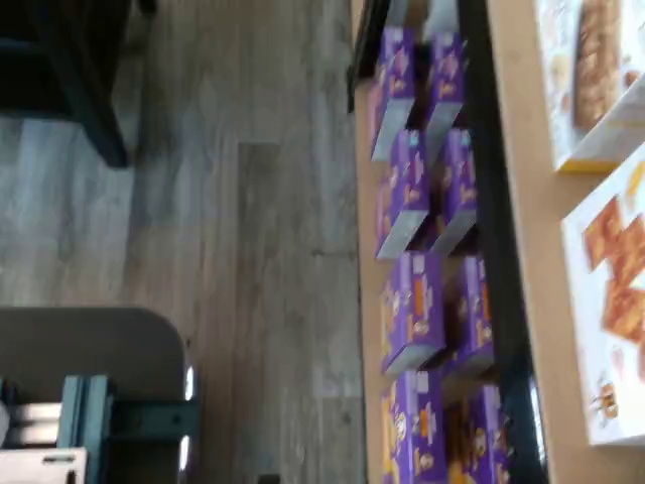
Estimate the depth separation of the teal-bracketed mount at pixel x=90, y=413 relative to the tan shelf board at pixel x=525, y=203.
23.6 centimeters

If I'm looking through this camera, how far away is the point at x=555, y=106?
41.6 centimeters

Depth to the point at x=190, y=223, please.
115.5 centimeters

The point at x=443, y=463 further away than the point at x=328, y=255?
no

